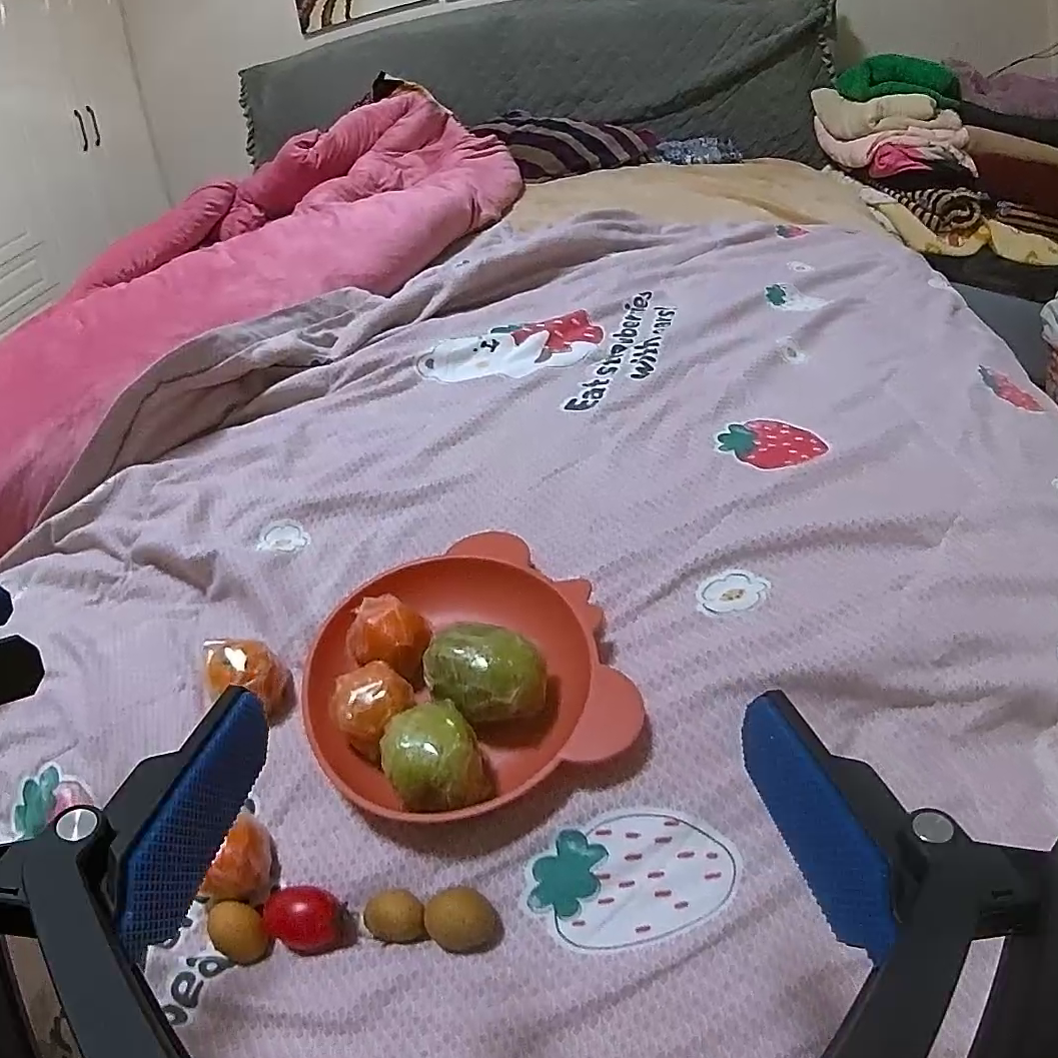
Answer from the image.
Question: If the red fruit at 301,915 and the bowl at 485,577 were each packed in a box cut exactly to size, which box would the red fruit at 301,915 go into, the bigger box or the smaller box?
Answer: the smaller box

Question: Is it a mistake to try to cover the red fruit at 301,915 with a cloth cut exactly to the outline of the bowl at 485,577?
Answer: no

